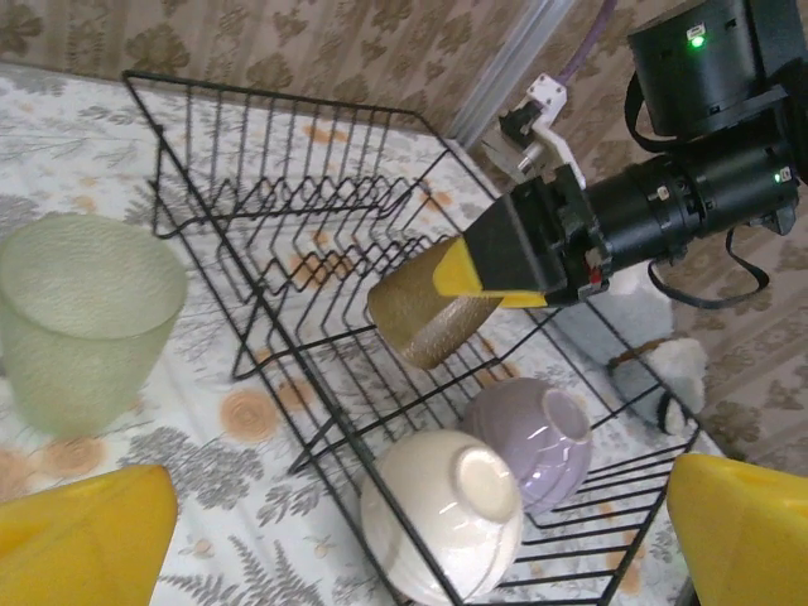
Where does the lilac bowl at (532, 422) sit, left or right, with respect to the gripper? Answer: Going by the photo, right.
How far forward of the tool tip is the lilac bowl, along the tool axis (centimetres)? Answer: Estimated 23.5 centimeters.
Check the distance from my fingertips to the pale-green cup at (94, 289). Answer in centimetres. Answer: Close to 23.3 centimeters.
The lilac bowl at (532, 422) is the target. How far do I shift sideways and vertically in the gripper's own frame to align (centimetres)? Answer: The in-plane displacement from the gripper axis to the lilac bowl at (532, 422) amounts to 9.4 centimeters right and 17.8 centimeters down.
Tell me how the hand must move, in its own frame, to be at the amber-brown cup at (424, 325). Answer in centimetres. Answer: Shift 0.8 centimeters right, 7.6 centimeters down and 20.4 centimeters forward.
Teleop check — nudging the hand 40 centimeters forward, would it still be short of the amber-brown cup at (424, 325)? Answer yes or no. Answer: no
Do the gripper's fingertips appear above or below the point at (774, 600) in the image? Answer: The gripper's fingertips appear above the point at (774, 600) in the image.
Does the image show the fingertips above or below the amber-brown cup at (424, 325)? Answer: The fingertips appear below the amber-brown cup at (424, 325) in the image.
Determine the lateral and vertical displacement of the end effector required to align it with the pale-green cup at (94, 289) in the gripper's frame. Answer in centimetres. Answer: In the tool frame, pointing the fingers straight at the pale-green cup at (94, 289) calls for a shift of 16.5 centimeters left and 3.2 centimeters down.
